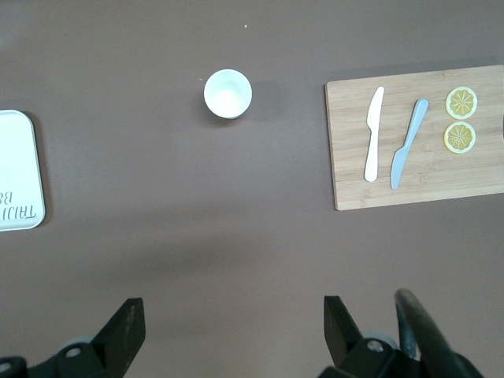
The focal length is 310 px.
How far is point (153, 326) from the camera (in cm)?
59.7
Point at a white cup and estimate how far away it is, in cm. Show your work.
Position in the image: (228, 90)
Endpoints: (204, 94), (251, 94)
Size in the image = 251 - 204 = 47 px
True size ≈ 7.9 cm
Depth = focal length · true size / size in the image = 310 · 7.9 / 47 = 52.1 cm
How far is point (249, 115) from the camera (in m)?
0.568
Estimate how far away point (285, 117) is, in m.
0.569
